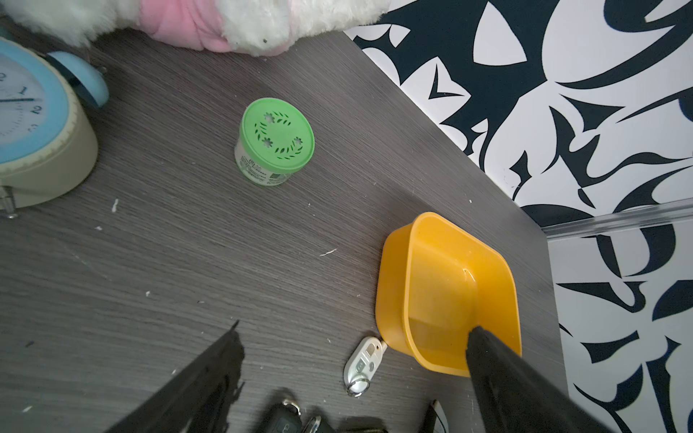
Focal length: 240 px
How far into the scene is the point at [269, 149], counting from the camera? Answer: 21.8 centimetres.
For this image, determine the depth of the point at [387, 401]. Answer: 27.6 centimetres.
How far away from the viewer does the box at [390, 285] sit? Answer: 27.7 centimetres.
Give me the range from the camera to the point at [210, 184]. Answer: 22.8 centimetres.
Does the point at [476, 162] sit beyond the 150 centimetres mark from the camera? Answer: No.
How much farther than the point at [304, 414] is the point at [337, 313] from the camera? Answer: 4.4 centimetres.
